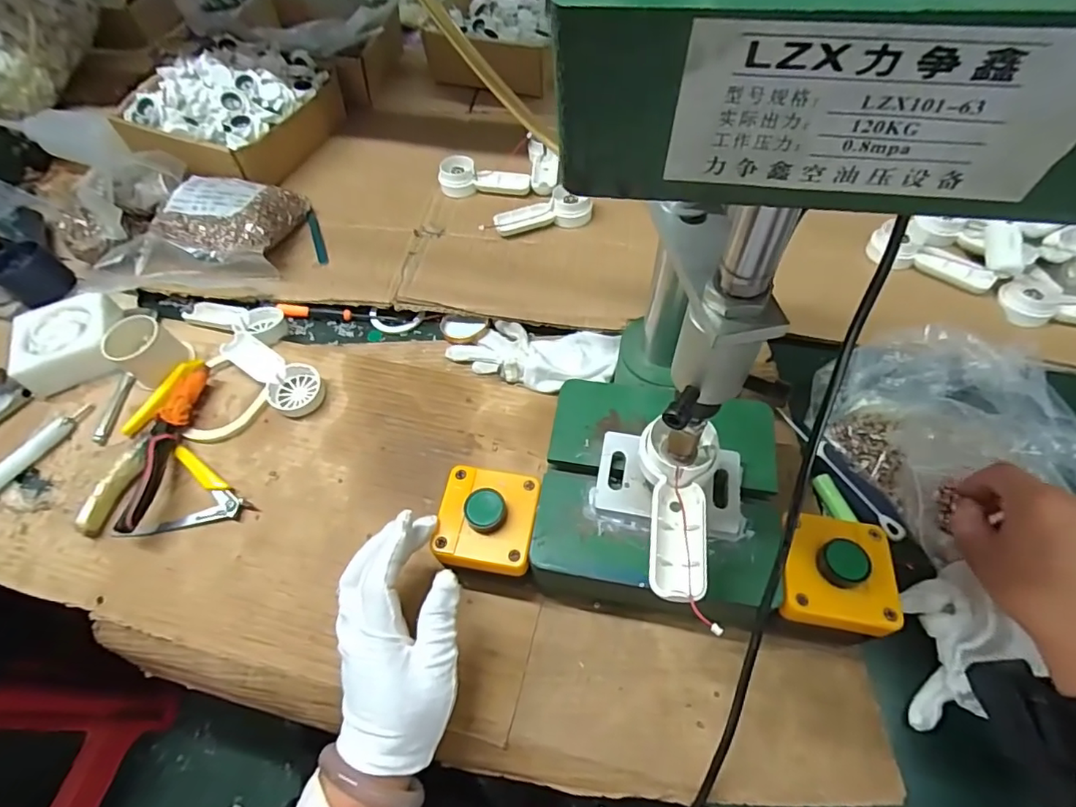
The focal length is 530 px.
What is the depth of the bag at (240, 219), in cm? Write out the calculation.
Endpoints: (158, 209), (291, 233)
Real size ≈ 14.9 cm
Size in the image = √((291 − 158)² + (233 − 209)²) = 135 px
Depth = focal length × real size ÷ size in the image = 530 × 14.9 ÷ 135 = 58.5 cm
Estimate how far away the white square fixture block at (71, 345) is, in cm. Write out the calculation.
Endpoints: (6, 367), (116, 368)
Real size ≈ 10.8 cm
Size in the image = √((116 − 6)² + (368 − 367)²) = 110 px
Depth = focal length × real size ÷ size in the image = 530 × 10.8 ÷ 110 = 52.0 cm
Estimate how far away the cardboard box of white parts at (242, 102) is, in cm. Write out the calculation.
Endpoints: (129, 95), (334, 132)
Real size ≈ 26.1 cm
Size in the image = √((334 − 129)² + (132 − 95)²) = 208 px
Depth = focal length × real size ÷ size in the image = 530 × 26.1 ÷ 208 = 66.5 cm
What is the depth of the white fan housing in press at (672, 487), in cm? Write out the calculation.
Endpoints: (705, 422), (689, 602)
Real size ≈ 10.6 cm
Size in the image = √((705 − 689)² + (602 − 422)²) = 181 px
Depth = focal length × real size ÷ size in the image = 530 × 10.6 ÷ 181 = 31.0 cm
